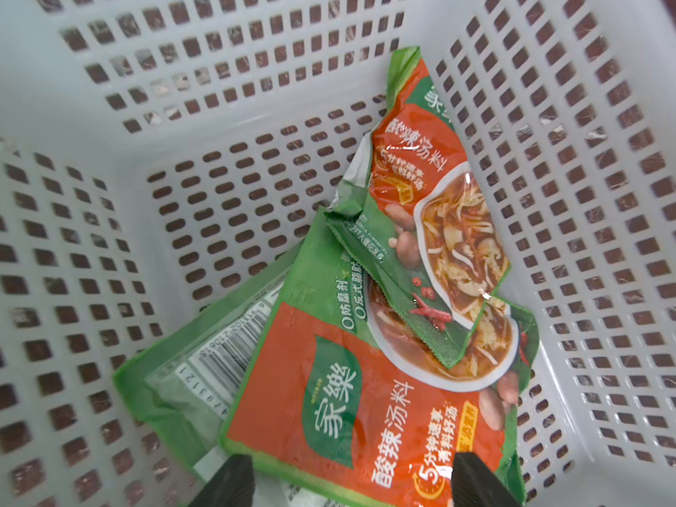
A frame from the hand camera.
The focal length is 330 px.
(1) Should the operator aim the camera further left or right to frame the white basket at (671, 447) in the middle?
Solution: Right
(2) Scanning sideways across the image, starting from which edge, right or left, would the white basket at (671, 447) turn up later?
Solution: Left
